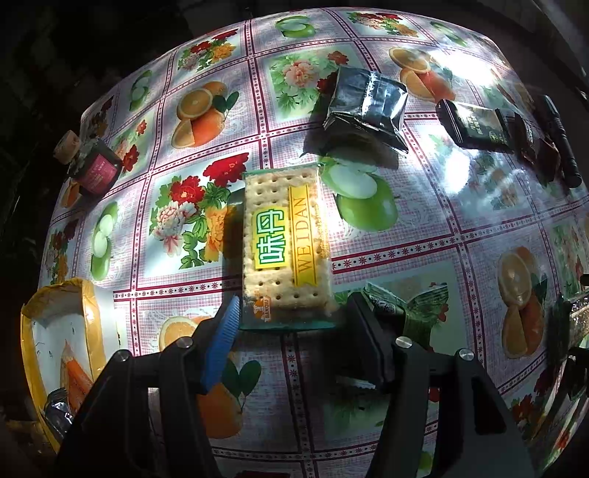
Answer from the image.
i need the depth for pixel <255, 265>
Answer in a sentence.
The distance between the lens and pixel <255, 265> is 11.5 cm.

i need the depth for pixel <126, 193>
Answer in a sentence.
The distance between the lens and pixel <126, 193> is 18.9 cm.

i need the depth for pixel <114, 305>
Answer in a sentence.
The distance between the lens and pixel <114, 305> is 14.8 cm.

